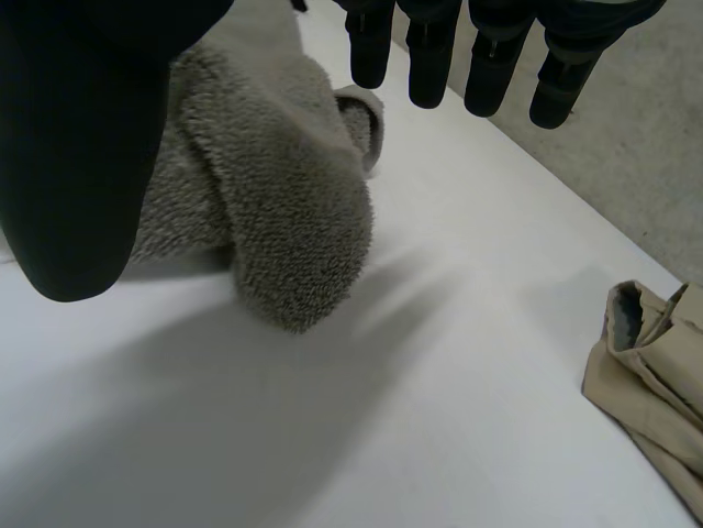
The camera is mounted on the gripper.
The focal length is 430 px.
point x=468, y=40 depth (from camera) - 0.654 m.
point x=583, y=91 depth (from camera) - 0.585 m.
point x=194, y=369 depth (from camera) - 0.158 m.
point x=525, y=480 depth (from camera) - 0.199 m.
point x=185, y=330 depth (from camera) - 0.167 m.
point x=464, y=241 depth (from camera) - 0.330 m.
